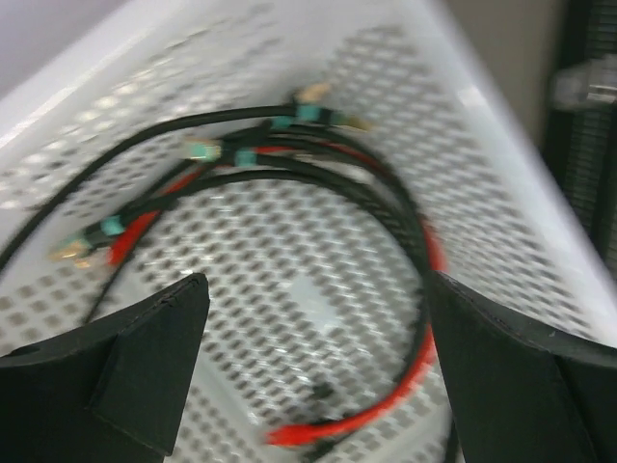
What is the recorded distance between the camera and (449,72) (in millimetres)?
161

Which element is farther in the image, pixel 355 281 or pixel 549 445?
pixel 355 281

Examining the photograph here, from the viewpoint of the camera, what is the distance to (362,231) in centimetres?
27.2

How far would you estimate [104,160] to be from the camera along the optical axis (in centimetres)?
19.4

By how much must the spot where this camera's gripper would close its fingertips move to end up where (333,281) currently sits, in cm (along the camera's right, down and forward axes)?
(1.3, 1.7, 12.6)

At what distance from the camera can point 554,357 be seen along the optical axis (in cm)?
6.8

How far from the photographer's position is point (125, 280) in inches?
10.19

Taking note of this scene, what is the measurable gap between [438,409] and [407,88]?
243mm

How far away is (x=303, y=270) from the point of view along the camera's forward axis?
272mm

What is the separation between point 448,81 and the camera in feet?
0.535

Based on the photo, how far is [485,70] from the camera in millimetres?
262

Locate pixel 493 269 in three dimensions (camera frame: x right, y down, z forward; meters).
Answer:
(0.113, 0.023, 0.235)

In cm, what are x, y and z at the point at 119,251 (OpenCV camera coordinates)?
(-12.8, 1.3, 24.7)

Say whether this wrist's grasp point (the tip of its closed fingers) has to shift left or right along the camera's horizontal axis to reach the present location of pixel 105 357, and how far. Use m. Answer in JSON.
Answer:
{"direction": "left", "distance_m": 0.045}

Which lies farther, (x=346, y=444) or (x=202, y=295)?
(x=346, y=444)

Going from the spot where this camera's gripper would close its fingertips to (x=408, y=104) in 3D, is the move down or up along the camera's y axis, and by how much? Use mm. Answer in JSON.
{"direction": "up", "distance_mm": 85}

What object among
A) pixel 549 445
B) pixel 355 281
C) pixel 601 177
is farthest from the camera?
pixel 355 281

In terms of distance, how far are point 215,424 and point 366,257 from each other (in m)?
0.162

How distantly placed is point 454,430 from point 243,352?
0.533ft

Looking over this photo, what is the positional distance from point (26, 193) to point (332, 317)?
0.201 m

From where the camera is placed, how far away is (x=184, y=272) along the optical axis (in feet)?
0.869

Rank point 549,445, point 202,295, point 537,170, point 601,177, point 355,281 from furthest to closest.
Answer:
point 355,281
point 601,177
point 537,170
point 202,295
point 549,445

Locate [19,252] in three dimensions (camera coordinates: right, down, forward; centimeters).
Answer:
(-14.8, 1.0, 18.7)

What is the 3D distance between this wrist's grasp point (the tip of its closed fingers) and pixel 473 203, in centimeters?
10.9

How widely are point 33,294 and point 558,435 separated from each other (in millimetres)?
250

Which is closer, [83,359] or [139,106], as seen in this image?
[83,359]

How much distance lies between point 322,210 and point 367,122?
0.068 meters
